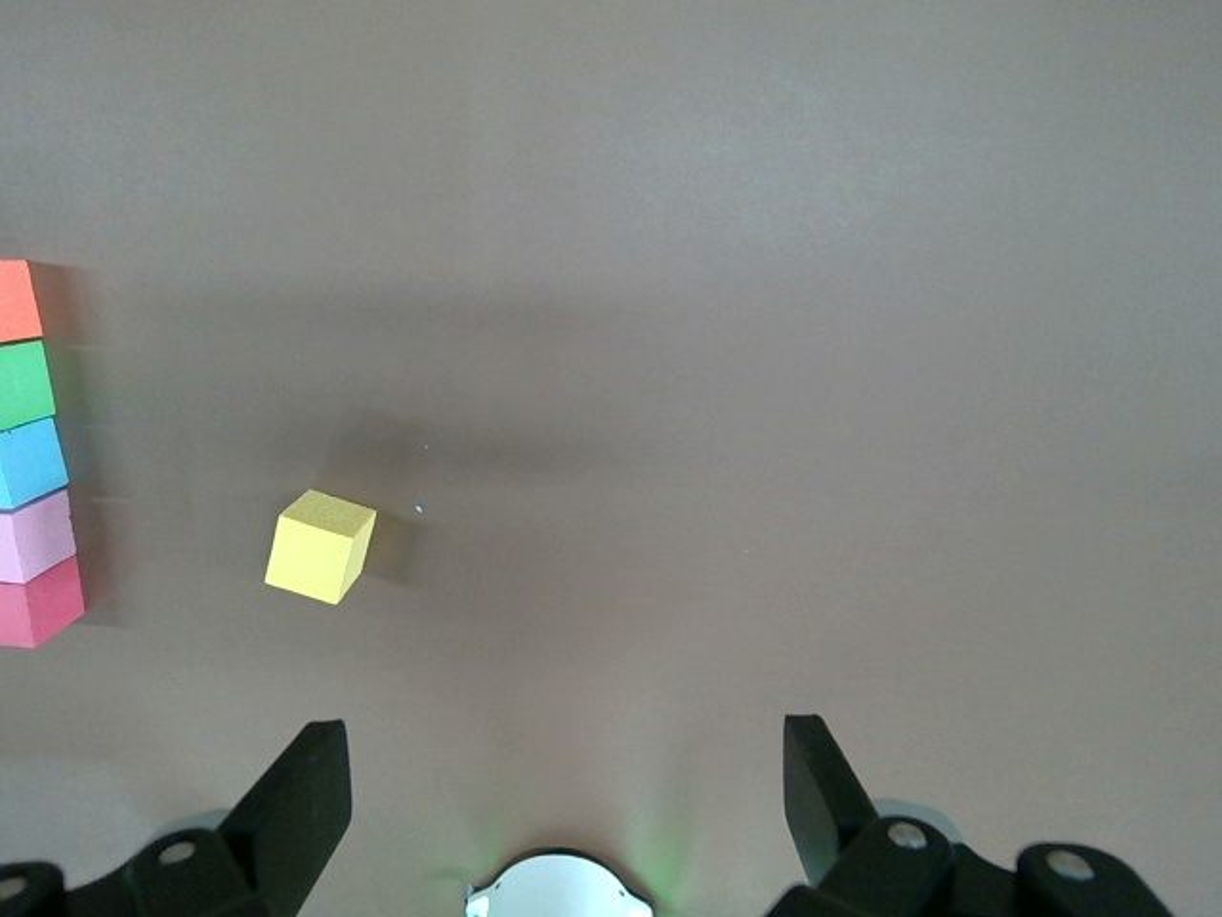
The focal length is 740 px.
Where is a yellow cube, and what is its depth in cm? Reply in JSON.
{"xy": [319, 545], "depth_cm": 57.2}
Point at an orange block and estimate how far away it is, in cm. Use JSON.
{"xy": [20, 304], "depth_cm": 56.6}
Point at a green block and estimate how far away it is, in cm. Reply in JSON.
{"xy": [27, 400], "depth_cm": 58.2}
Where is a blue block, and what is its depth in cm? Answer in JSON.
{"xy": [31, 457], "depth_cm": 58.8}
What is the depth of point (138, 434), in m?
0.61
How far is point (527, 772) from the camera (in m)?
0.71
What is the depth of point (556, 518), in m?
0.63
